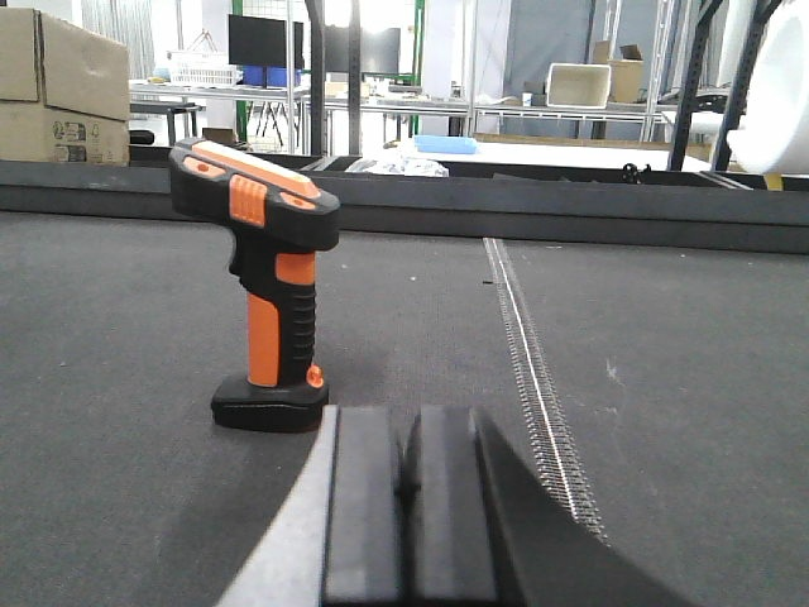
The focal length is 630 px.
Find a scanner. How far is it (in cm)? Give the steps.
Pixel: (267, 291)
Opposite edges: (254, 157), (254, 429)
Apparent span = 429 − 157 = 272 px
Real span ≈ 17.9 cm
Depth = focal length × real span / apparent span = 630 × 17.9 / 272 = 41.5 cm
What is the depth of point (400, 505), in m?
0.092
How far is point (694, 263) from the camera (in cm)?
83.5
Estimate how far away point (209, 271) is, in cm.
73.7
